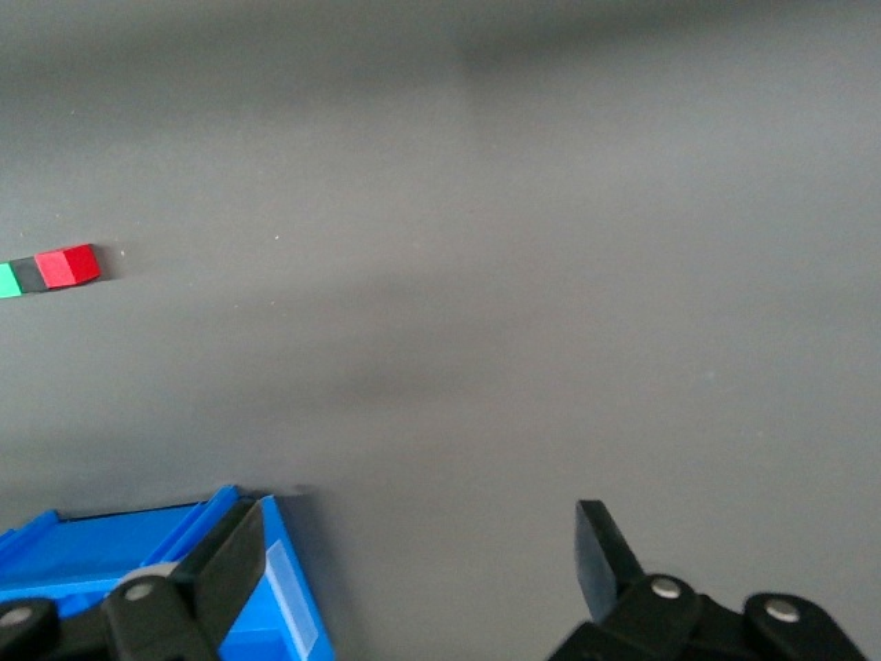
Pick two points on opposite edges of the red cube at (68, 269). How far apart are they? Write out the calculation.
Real size: about 3.7 cm
Opposite edges: (63, 247), (72, 284)
Size in the image = sqrt((72 - 63)^2 + (284 - 247)^2) = 38 px
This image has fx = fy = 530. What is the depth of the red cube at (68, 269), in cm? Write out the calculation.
Distance from the camera = focal length * real size / size in the image = 530 * 3.7 / 38 = 51.6 cm
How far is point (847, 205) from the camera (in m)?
0.457
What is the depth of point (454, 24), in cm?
44.9
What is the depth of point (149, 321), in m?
0.588
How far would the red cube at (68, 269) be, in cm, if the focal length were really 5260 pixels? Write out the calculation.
Distance from the camera = focal length * real size / size in the image = 5260 * 3.7 / 38 = 512.2 cm
